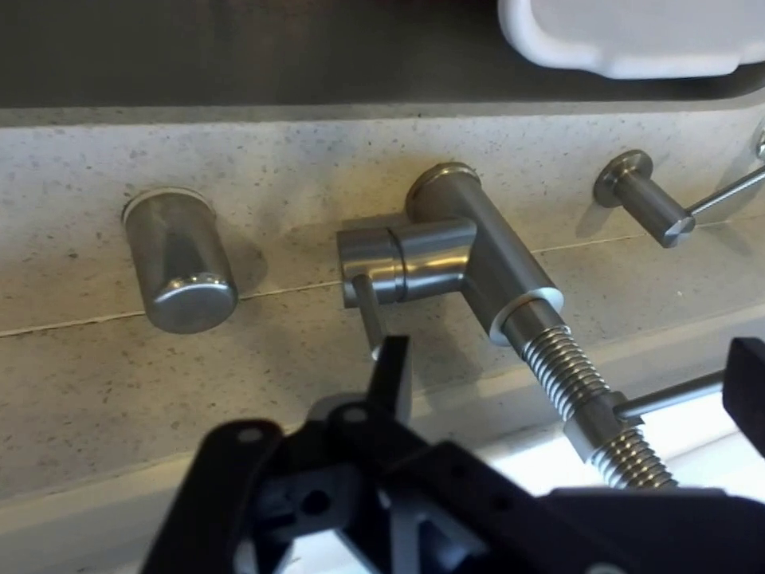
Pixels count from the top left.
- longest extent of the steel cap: 3.0 inches
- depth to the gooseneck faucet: 12.7 inches
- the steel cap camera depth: 10.9 inches
